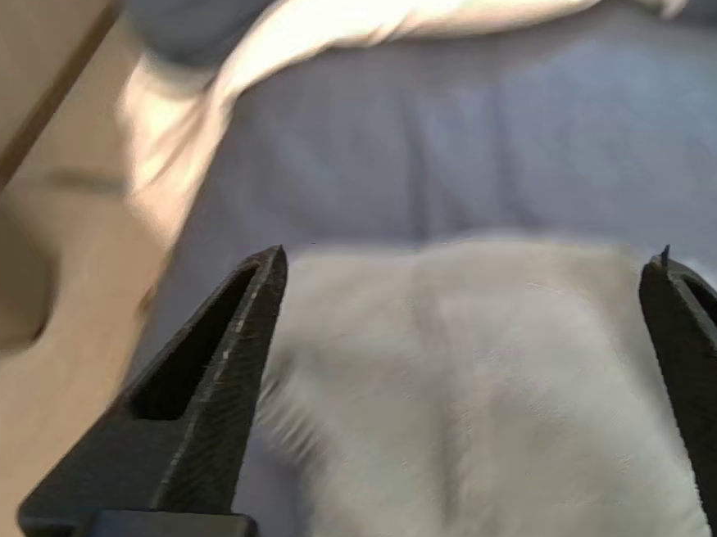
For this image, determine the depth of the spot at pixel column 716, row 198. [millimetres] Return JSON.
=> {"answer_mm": 414}
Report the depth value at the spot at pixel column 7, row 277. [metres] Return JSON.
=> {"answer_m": 1.005}
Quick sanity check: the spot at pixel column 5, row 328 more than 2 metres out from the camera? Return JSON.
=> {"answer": false}
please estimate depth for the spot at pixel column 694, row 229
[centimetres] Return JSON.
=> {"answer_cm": 39.4}
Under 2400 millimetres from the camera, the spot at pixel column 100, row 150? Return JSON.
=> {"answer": true}
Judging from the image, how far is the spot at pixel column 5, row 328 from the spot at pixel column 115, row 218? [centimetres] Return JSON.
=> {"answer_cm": 30.1}
